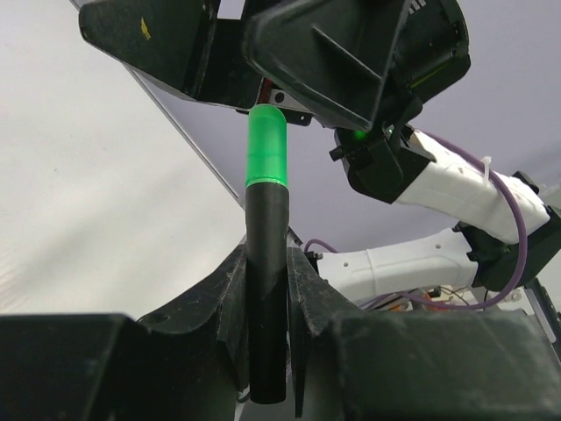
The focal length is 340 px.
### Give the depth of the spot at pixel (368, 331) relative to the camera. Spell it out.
Three centimetres.

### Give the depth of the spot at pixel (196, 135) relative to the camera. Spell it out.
Seventy-two centimetres.

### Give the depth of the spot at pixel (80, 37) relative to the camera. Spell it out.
Fifty-seven centimetres.

